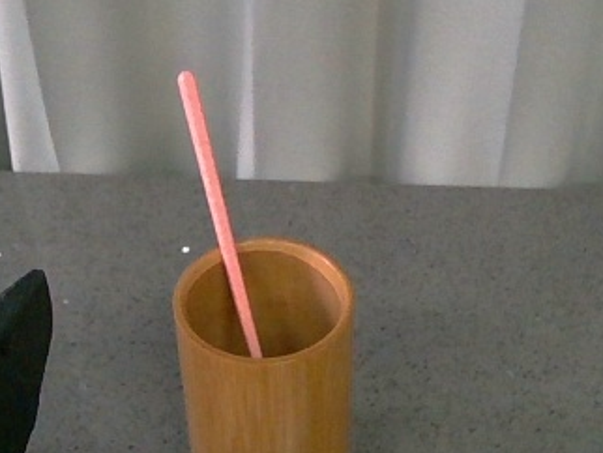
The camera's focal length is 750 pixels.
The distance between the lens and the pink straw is 14 in.
